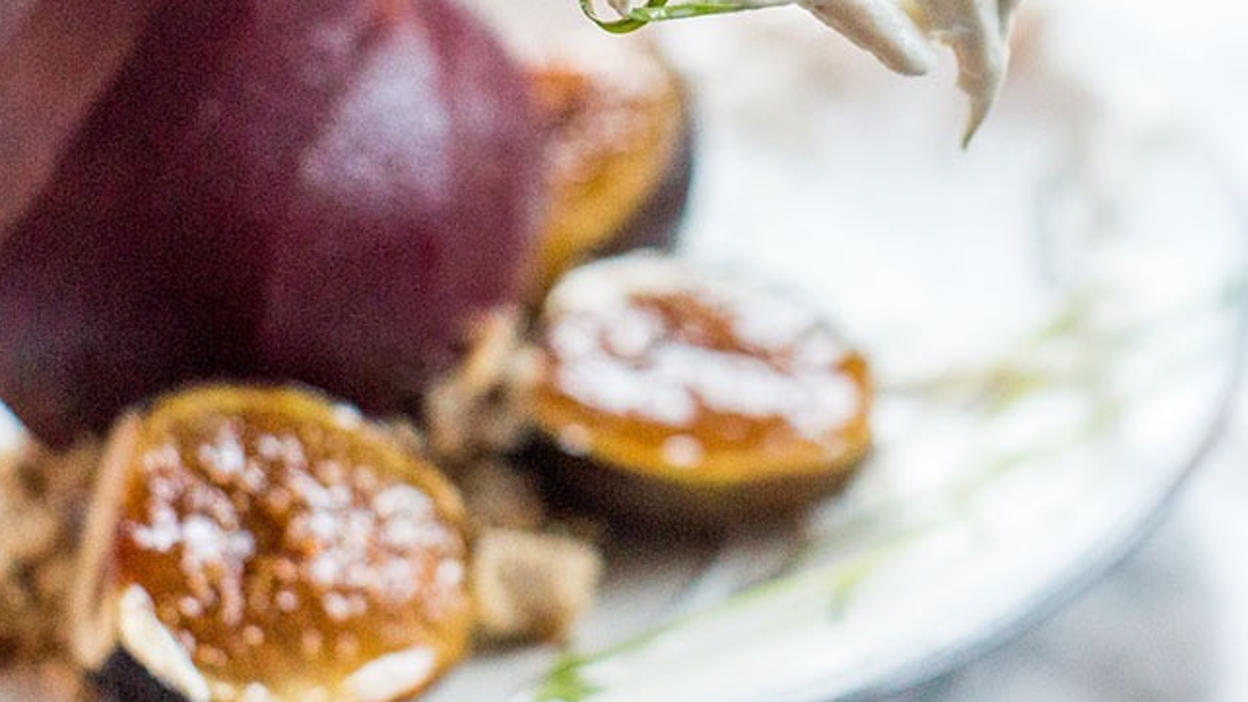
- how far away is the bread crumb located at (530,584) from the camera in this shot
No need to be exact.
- 43 cm
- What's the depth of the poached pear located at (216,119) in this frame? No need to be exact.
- 44 cm
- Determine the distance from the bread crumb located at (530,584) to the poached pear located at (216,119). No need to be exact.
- 6 cm
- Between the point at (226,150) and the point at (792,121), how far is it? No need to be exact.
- 10 cm
